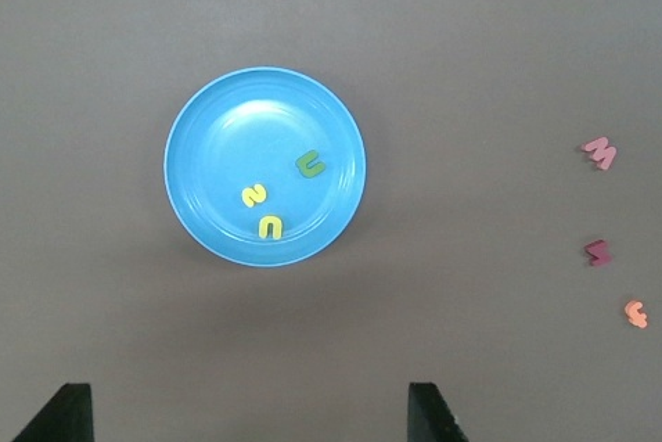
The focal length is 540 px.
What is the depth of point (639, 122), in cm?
56.2
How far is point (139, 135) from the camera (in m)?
0.543
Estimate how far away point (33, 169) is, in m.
0.544
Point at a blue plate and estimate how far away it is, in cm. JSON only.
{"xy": [226, 129], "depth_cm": 53.9}
